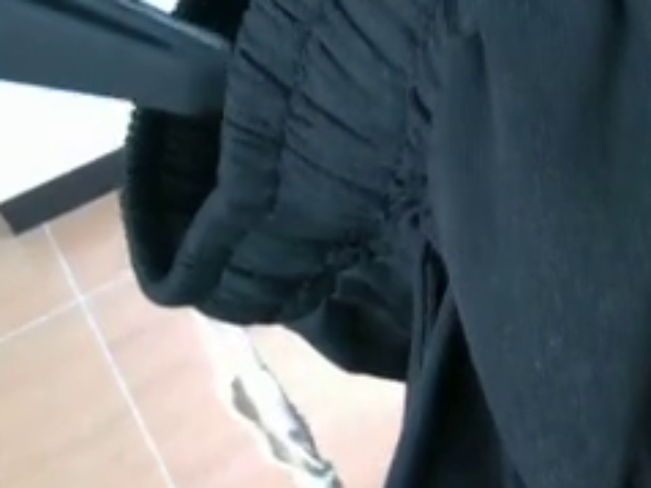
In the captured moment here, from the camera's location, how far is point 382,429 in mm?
1439

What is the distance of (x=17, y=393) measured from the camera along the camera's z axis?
1668 mm

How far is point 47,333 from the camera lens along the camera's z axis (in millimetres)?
1760

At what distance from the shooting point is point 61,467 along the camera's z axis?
153.3 cm

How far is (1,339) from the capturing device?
177.0cm

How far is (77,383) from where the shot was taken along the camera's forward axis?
1.66 metres

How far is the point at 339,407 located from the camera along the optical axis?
1502mm

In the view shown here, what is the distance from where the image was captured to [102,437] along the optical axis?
156.2 cm
